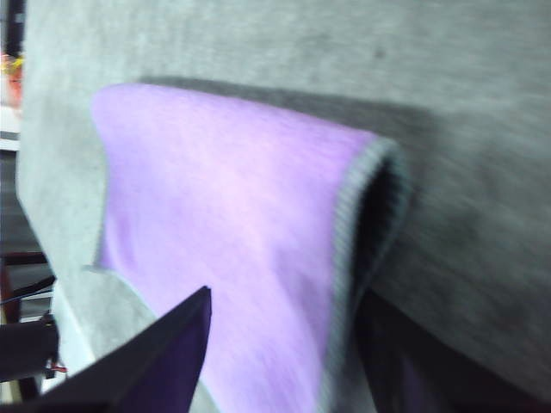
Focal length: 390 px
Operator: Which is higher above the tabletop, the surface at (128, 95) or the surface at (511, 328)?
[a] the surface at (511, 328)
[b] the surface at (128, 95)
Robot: [b]
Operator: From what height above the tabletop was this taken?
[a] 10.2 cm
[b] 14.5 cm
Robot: [a]
